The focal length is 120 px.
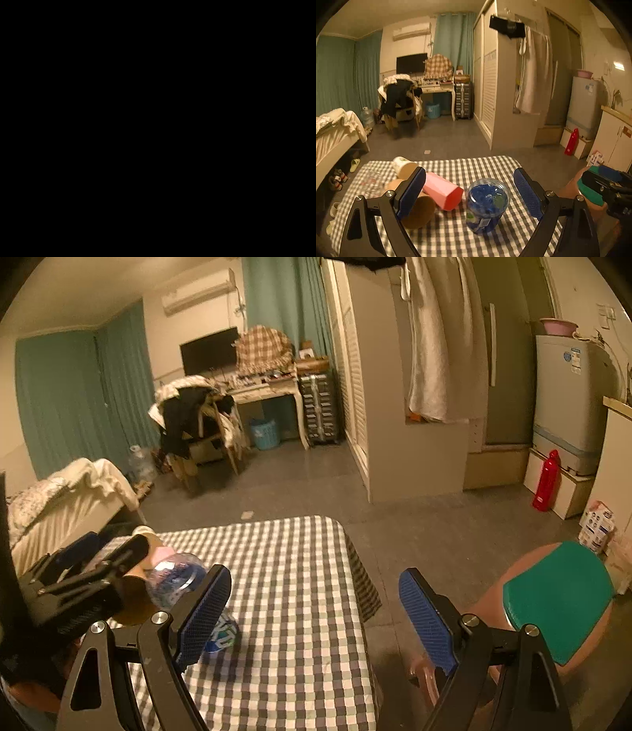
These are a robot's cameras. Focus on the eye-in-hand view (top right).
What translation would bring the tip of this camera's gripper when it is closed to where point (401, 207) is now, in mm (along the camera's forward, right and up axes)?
(-70, -45, -12)

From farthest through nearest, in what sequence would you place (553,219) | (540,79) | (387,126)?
(387,126), (540,79), (553,219)

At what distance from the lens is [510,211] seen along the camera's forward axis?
0.234 metres

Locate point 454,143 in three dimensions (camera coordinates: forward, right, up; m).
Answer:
(1.585, -0.201, -0.104)

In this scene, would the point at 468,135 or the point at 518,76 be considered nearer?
the point at 518,76

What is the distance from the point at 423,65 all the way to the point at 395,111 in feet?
4.421

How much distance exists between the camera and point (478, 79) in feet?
6.430

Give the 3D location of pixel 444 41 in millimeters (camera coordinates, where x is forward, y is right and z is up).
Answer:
(2026, -547, 2024)

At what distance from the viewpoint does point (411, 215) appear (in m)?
0.202

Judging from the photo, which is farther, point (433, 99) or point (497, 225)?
point (433, 99)

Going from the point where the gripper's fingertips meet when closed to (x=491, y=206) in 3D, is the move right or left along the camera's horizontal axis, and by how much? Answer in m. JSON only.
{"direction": "right", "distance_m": 0.033}

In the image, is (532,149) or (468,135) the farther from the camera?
(468,135)

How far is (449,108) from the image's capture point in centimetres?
257.6

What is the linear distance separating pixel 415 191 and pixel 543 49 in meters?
1.558

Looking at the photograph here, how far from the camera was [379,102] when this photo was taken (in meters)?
2.324

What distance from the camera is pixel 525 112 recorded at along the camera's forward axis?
1267 millimetres

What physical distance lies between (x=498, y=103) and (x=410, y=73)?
2142 millimetres

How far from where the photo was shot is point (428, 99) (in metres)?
2.491

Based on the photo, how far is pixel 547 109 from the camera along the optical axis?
127.7 centimetres

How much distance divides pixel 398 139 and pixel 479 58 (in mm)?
1888

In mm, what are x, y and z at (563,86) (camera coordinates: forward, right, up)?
(1189, 1271, 668)

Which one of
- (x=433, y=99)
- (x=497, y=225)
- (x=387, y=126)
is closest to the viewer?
(x=497, y=225)

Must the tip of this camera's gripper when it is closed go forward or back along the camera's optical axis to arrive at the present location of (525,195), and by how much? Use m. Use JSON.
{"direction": "back", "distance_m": 0.047}

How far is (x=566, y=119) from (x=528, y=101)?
90.3 centimetres

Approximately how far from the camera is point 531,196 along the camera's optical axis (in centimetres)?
7.5

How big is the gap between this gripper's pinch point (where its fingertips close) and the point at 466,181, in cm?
21.8

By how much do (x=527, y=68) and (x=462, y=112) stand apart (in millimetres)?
1538
